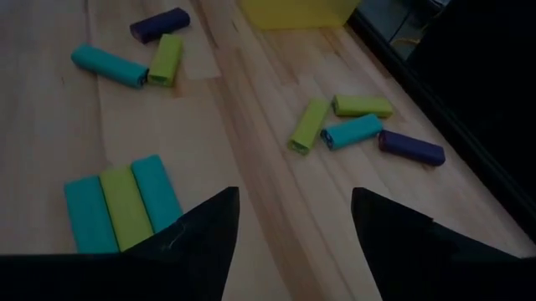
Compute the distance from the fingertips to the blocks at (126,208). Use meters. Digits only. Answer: 0.161
